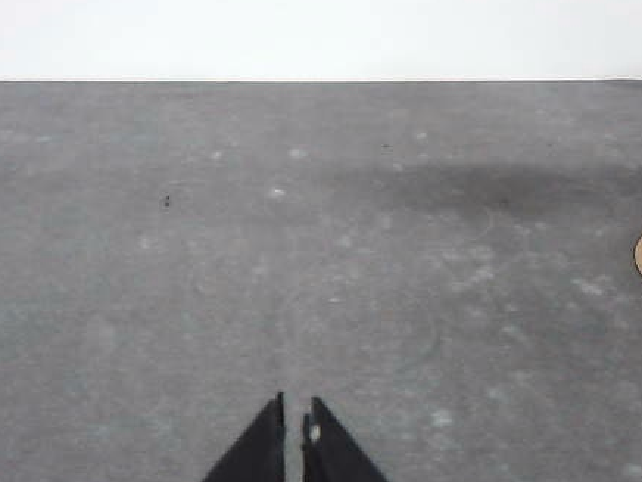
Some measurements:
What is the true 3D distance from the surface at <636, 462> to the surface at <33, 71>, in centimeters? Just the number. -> 64.7
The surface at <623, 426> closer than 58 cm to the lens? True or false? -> True
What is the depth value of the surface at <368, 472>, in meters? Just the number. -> 0.098
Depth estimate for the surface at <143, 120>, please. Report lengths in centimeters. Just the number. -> 60.2
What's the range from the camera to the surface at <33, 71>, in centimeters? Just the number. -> 68.6
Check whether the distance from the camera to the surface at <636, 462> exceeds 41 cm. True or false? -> False
